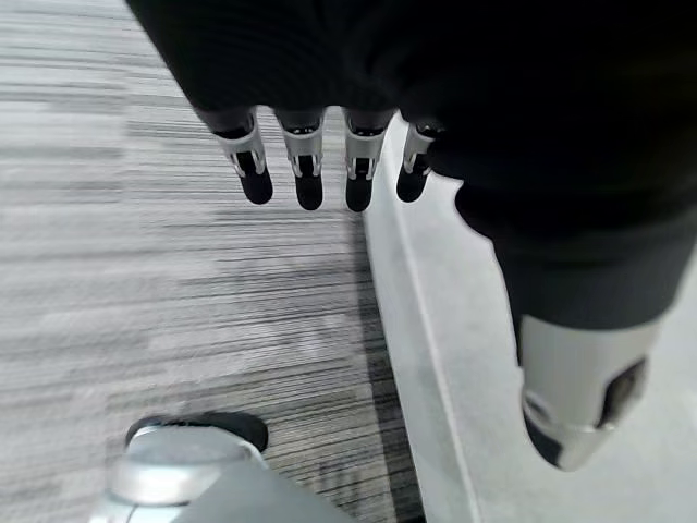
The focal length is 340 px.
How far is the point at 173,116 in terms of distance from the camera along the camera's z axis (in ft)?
2.095

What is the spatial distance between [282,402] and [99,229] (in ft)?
1.329

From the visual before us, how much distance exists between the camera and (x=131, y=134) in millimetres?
611

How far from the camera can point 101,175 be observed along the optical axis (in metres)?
0.579

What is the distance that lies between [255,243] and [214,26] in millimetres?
555

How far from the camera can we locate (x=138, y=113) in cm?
62.6

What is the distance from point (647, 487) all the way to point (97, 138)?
82.9 cm

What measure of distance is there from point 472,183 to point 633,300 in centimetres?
3.8

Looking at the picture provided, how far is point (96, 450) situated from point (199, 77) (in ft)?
1.870

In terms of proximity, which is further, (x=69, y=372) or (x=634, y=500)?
(x=69, y=372)

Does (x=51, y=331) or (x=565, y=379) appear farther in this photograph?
(x=51, y=331)

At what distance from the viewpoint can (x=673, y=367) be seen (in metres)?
0.217

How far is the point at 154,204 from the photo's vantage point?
0.582 m

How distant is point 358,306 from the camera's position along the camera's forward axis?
0.605m

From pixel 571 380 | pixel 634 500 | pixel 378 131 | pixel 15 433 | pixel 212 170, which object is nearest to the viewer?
pixel 571 380

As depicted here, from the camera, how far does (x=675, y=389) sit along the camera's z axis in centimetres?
21.4

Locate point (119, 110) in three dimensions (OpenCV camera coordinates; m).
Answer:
(-0.430, -0.310, 0.621)

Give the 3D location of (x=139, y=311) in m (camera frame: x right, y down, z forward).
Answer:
(-0.332, 0.046, 0.527)

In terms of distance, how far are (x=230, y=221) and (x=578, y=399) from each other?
1.969 ft

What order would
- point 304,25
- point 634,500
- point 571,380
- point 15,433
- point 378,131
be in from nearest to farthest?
point 304,25 → point 571,380 → point 378,131 → point 634,500 → point 15,433

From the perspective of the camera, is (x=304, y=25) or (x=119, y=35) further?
(x=119, y=35)

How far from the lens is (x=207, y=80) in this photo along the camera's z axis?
0.263 ft

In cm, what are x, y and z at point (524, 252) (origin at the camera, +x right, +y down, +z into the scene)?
(3.5, -0.6, 7.0)
